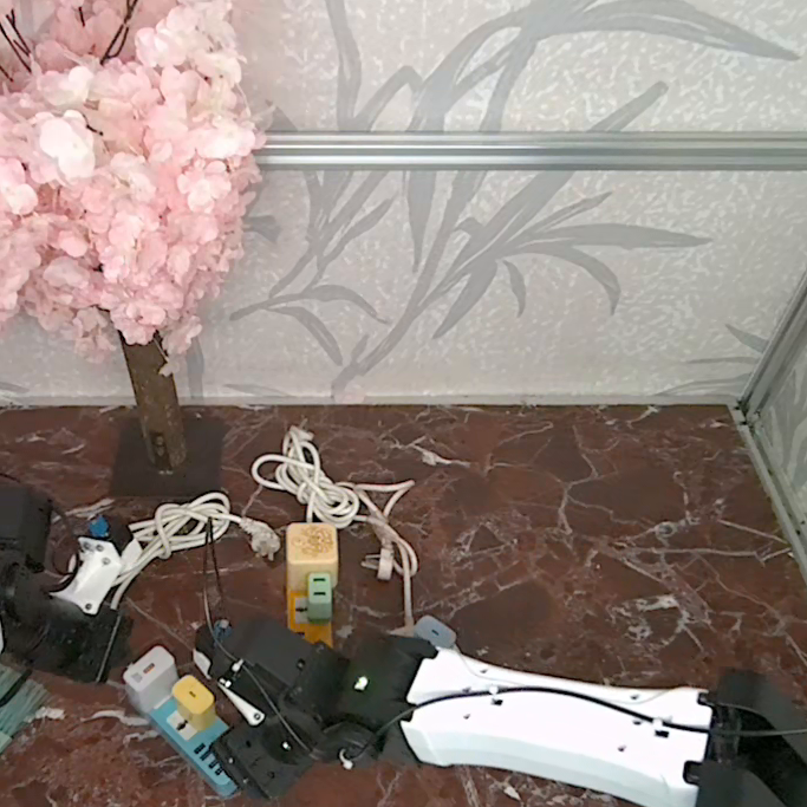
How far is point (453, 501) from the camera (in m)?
1.125
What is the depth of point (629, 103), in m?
0.947
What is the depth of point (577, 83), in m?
0.929
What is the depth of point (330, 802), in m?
0.878
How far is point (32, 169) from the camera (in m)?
0.629
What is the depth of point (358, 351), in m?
1.211
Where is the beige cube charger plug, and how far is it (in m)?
(312, 546), 0.971 m
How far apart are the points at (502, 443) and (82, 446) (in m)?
0.574
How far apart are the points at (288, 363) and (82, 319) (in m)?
0.376
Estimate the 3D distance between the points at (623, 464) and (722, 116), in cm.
43.4
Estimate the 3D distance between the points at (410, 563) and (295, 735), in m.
0.438
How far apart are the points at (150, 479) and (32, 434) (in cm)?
19.3
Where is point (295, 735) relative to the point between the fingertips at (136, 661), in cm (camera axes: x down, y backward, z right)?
0.6, 22.6, 15.6
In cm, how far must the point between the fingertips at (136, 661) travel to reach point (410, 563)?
35.0
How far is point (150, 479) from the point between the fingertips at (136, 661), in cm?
35.2
